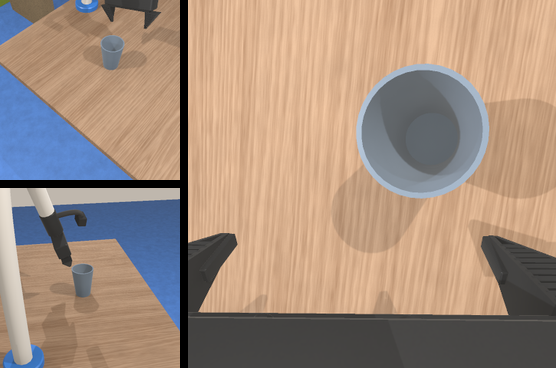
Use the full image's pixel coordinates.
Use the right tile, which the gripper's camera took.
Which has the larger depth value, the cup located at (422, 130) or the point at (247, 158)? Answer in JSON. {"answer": "point at (247, 158)"}
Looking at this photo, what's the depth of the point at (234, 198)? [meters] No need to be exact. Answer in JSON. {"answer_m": 0.29}
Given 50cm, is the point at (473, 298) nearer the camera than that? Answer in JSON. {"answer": true}
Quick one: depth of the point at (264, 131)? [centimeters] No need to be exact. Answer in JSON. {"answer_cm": 28}
